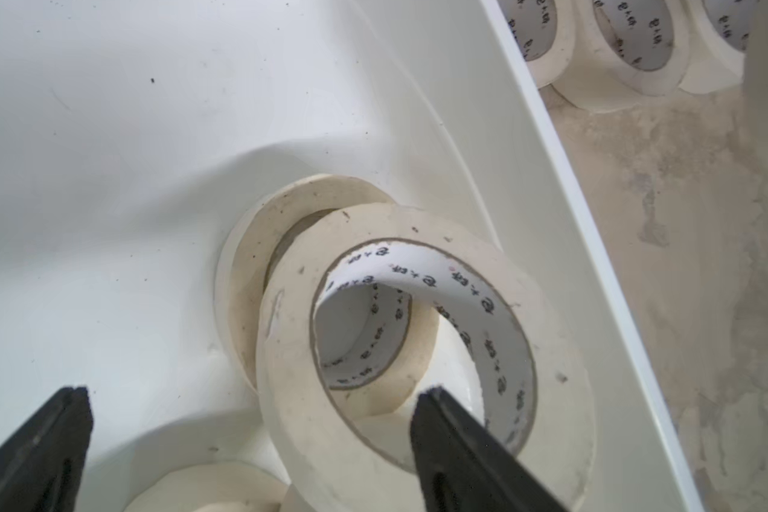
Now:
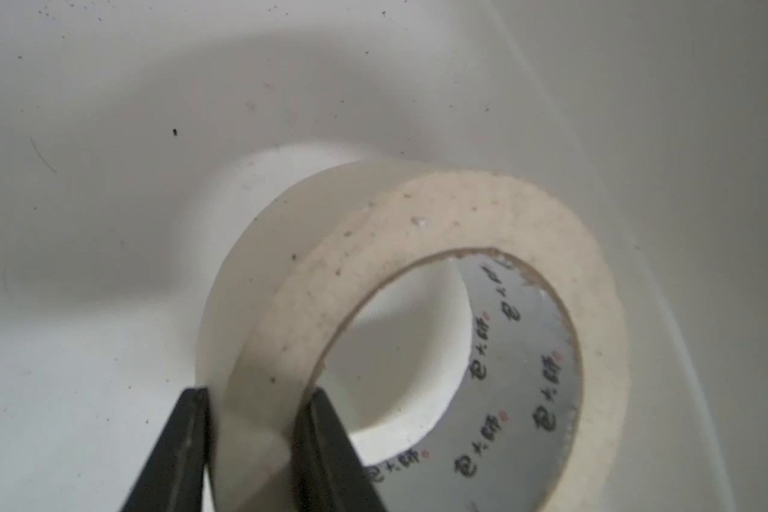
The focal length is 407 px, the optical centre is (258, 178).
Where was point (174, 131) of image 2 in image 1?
[152, 81]
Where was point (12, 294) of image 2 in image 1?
[39, 196]
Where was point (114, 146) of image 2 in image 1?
[109, 91]
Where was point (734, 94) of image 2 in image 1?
[467, 25]
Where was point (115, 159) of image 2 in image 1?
[111, 100]
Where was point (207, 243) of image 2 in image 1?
[180, 156]
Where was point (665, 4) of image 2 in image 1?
out of view
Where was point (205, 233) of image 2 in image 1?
[178, 149]
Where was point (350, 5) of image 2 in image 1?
out of view
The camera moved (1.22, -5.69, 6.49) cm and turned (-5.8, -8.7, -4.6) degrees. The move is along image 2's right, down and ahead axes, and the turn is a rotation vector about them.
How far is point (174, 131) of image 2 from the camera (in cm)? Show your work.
In image 1: (152, 81)
Lens distortion: small
Corrected for the turn = (152, 81) rotated by (5.8, 8.7, 4.6) degrees = (223, 34)
Shift in y = 34 − 131 = -97 px
Pixels from centre = 34 − 178 = -144 px
Depth = (focal length × move down − pixels from centre × move ahead) ÷ shift = (407 × (-5.69) − (-144) × 6.49) ÷ (-97) = (-2315.83 − (-934.56)) ÷ (-97) = -1381.27 ÷ (-97) = 14.2 cm
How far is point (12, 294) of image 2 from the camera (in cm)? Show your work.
In image 1: (39, 196)
Lens distortion: small
Corrected for the turn = (39, 196) rotated by (5.8, 8.7, 4.6) degrees = (114, 141)
Shift in y = 141 − 294 = -153 px
Pixels from centre = 141 − 178 = -37 px
Depth = (focal length × move down − pixels from centre × move ahead) ÷ shift = (407 × (-5.69) − (-37) × 6.49) ÷ (-153) = (-2315.83 − (-240.13)) ÷ (-153) = -2075.7 ÷ (-153) = 13.6 cm
